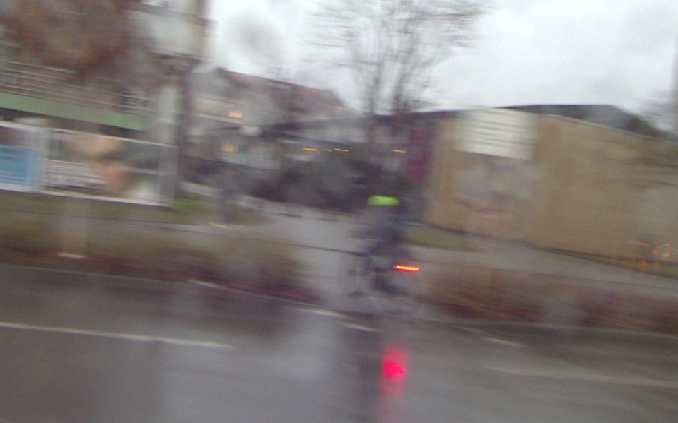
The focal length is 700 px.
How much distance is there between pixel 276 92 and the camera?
50.8m

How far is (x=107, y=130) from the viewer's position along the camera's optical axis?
20.2 metres

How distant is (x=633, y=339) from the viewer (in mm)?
11617

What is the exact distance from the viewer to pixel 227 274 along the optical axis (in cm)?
1045

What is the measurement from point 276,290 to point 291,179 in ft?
118

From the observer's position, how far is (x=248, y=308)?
10.4 meters

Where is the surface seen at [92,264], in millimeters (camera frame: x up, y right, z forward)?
(-755, -3627, 10208)

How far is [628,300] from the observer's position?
43.6 feet

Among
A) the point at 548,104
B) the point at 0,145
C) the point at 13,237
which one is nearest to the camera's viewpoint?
the point at 13,237

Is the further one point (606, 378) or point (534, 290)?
point (534, 290)

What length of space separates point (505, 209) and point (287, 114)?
67.2 feet

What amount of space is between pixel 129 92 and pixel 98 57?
1.01 metres

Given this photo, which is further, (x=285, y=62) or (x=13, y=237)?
(x=285, y=62)

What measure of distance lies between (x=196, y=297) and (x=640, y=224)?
29.5 meters

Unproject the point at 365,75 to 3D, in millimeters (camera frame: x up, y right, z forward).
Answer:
(8449, 1687, 45197)

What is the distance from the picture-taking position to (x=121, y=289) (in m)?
9.70

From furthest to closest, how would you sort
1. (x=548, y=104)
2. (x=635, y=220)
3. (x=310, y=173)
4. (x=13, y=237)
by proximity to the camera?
(x=548, y=104) > (x=310, y=173) > (x=635, y=220) > (x=13, y=237)

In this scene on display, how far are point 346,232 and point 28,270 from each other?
15.0 metres

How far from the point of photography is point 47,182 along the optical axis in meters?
18.6

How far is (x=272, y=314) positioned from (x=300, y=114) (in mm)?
39620

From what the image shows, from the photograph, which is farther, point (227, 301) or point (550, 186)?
point (550, 186)

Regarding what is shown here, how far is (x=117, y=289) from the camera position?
9.71 metres

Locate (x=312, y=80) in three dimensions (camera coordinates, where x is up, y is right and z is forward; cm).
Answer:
(923, -193, 5094)
